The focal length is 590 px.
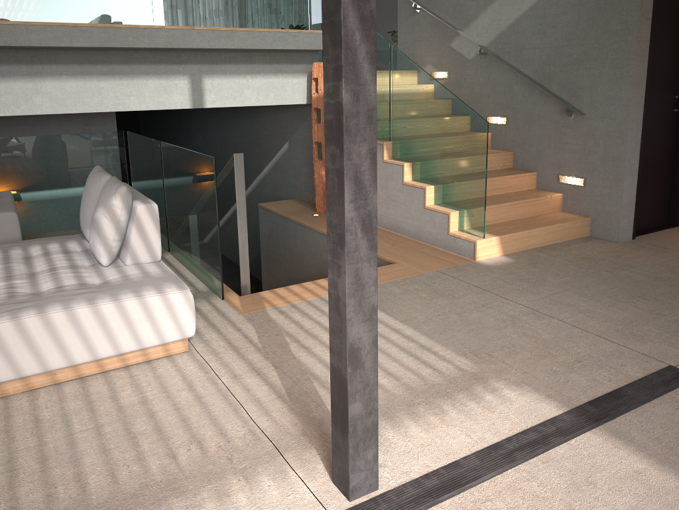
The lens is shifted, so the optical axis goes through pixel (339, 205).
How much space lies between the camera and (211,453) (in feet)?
7.71

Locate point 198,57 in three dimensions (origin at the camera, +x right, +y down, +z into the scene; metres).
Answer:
(-1.41, -1.48, 5.87)

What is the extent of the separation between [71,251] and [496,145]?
435 cm

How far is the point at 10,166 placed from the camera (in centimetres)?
563

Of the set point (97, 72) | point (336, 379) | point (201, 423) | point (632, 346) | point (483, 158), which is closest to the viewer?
point (336, 379)

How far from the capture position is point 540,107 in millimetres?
5750

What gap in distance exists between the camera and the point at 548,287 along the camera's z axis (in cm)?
413

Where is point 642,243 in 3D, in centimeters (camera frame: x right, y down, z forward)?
(267, 33, 516)

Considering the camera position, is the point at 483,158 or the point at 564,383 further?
the point at 483,158

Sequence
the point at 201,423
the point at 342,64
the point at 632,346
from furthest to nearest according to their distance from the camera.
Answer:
1. the point at 632,346
2. the point at 201,423
3. the point at 342,64

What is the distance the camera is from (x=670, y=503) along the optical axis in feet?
6.75

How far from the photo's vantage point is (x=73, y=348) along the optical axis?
2864 mm

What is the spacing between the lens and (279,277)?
688 cm

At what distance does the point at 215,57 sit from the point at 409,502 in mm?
4895

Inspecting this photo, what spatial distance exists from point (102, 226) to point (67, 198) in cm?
281

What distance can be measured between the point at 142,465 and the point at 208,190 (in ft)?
6.65

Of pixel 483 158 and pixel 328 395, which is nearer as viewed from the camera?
pixel 328 395

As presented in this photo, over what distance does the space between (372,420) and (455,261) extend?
283cm

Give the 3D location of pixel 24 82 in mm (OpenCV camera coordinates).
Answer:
(-2756, -1082, 5133)

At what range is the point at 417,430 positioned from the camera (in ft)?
8.12

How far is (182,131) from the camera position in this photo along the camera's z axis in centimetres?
1153

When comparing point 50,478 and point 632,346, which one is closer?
point 50,478

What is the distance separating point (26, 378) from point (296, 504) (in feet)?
5.13
